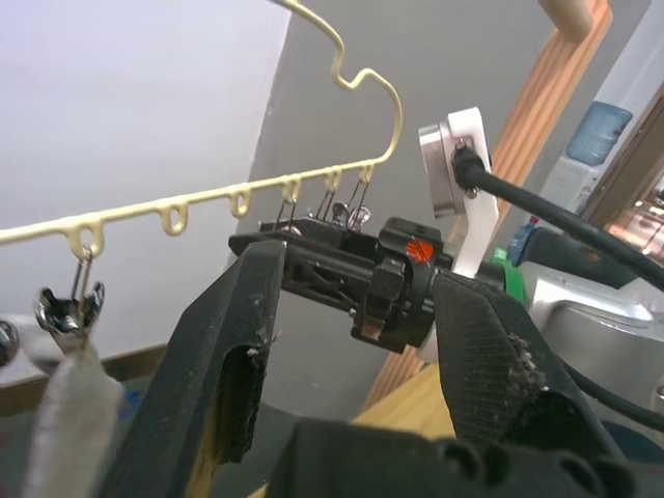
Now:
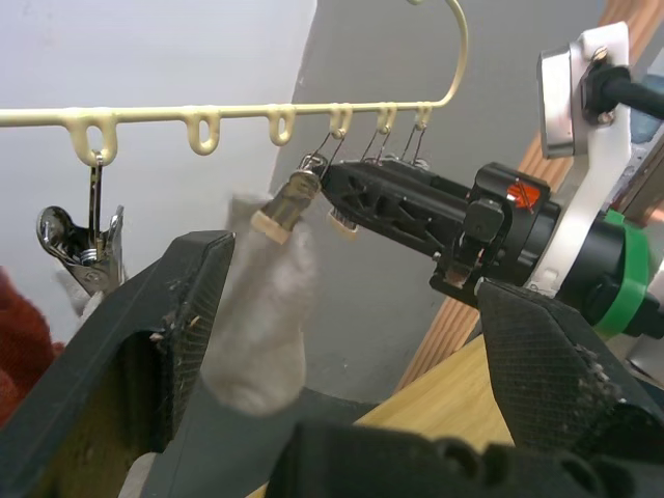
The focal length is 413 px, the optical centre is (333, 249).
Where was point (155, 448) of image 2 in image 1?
on the gripper
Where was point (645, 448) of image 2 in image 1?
on the gripper
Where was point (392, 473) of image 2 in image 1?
on the gripper
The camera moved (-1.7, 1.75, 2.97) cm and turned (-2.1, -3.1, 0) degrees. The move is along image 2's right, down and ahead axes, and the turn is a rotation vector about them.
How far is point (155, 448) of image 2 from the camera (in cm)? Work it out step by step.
Match in image 1: it moves with the camera, so can't triangulate
Depth by eye ≈ 7.3 cm
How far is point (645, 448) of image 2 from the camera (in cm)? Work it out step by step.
Match in image 1: it moves with the camera, so can't triangulate
Depth by eye ≈ 6.1 cm
